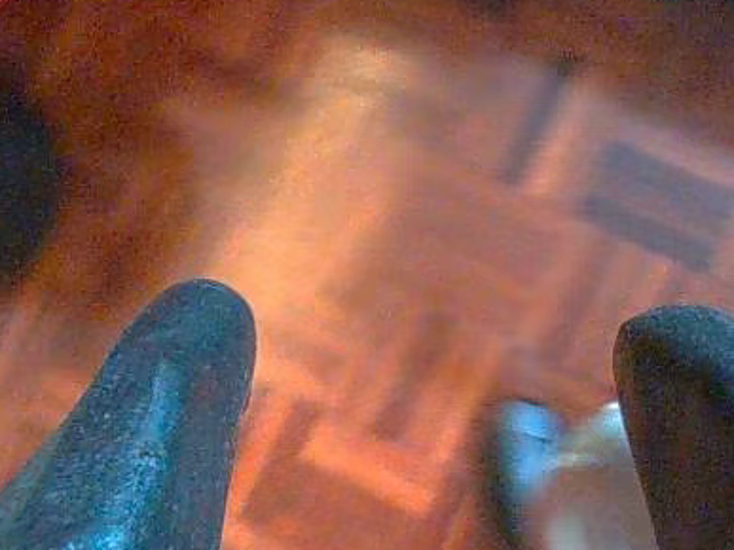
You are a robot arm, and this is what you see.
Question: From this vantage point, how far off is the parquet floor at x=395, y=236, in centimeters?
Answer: 69.7 cm

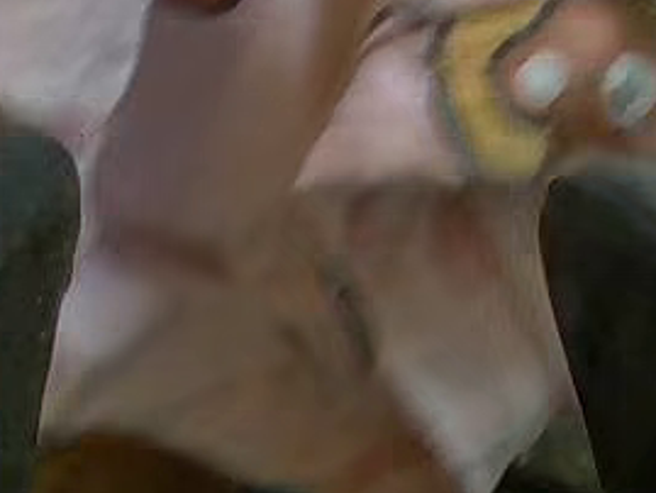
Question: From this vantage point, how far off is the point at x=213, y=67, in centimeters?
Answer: 26.2 cm

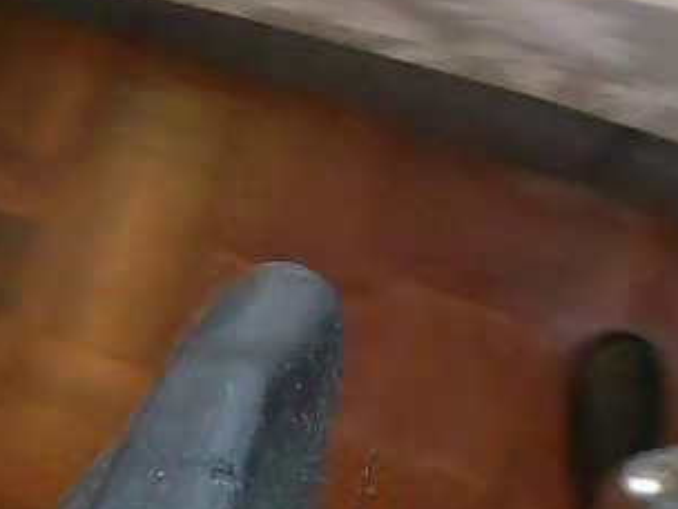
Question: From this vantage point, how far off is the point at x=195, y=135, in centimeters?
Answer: 83.7 cm

